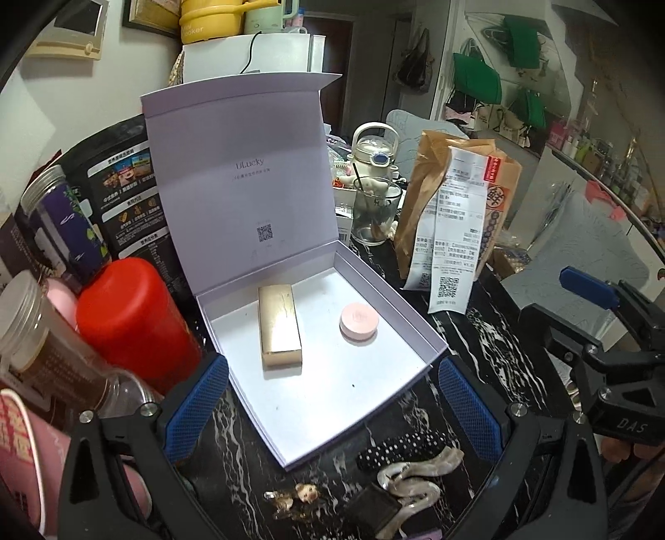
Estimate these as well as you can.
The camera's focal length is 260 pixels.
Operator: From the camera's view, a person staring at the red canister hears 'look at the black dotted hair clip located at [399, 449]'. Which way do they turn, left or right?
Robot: right
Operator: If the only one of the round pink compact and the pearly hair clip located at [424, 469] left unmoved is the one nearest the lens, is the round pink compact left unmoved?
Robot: no
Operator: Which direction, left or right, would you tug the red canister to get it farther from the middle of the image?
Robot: left
